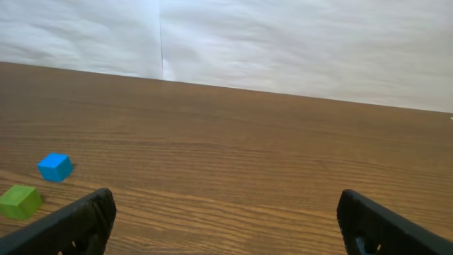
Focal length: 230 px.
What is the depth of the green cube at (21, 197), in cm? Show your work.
Physical size ≈ 3.7 cm
Edges: (21, 185), (21, 219)
Apparent size = 219 - 185 = 34 px
Distance = focal length × physical size / apparent size = 230 × 3.7 / 34 = 25.0 cm
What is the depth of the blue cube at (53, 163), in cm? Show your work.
Physical size ≈ 4.1 cm
Edges: (49, 154), (62, 180)
Apparent size = √((62 - 49)² + (180 - 154)²) = 29 px
Distance = focal length × physical size / apparent size = 230 × 4.1 / 29 = 32.5 cm
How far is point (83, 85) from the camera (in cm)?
57.8
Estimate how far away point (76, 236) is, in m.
0.077
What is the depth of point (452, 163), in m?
0.426
